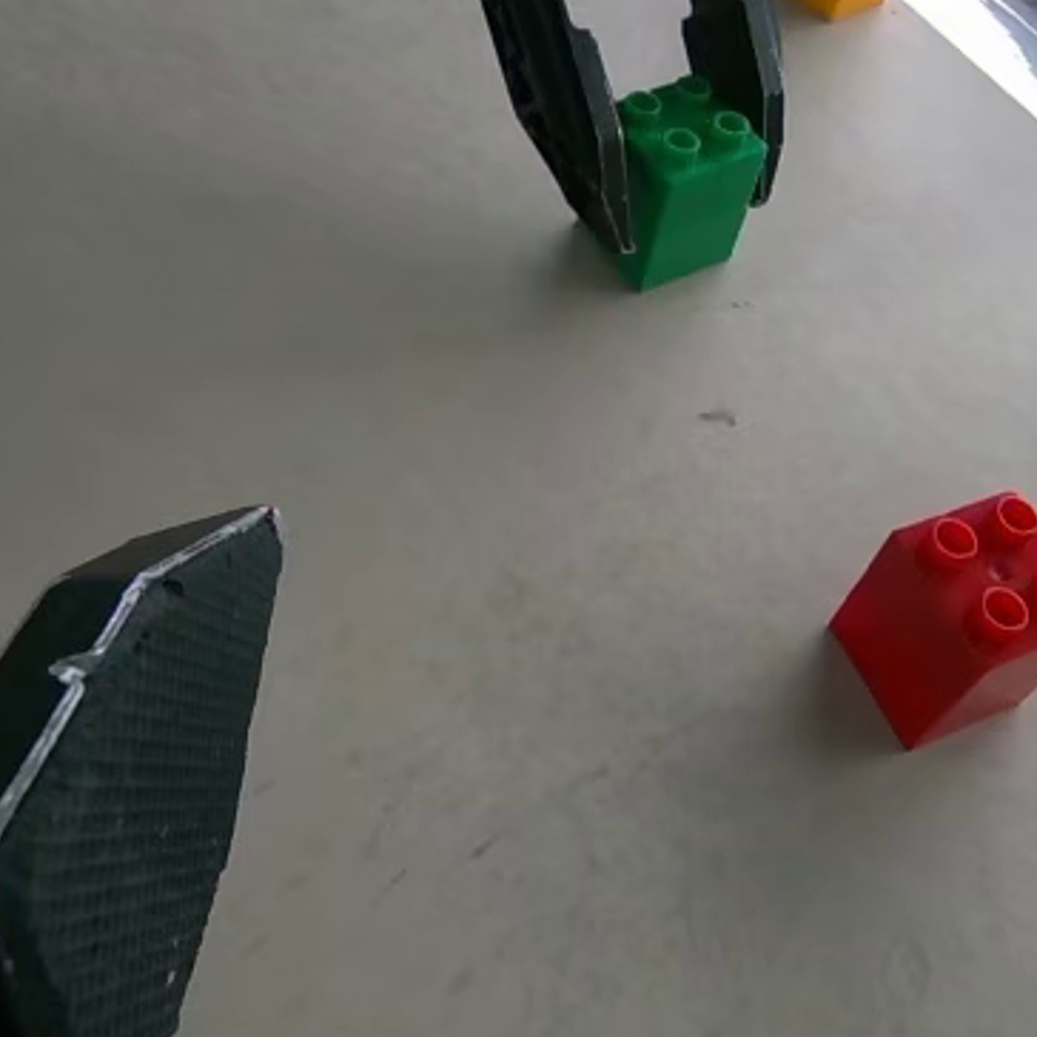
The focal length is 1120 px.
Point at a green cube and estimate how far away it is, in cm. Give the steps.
Position in the image: (693, 149)
Opposite edges: (691, 273), (694, 79)
Span in the image = sqrt((694 - 691)^2 + (273 - 79)^2) = 194 px
True span: about 4.7 cm
Distance = focal length * true span / span in the image = 1120 * 4.7 / 194 = 27.1 cm
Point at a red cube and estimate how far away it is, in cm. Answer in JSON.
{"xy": [952, 625], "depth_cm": 19.6}
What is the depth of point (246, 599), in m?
0.09
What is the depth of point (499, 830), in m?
0.19
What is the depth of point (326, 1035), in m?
0.17
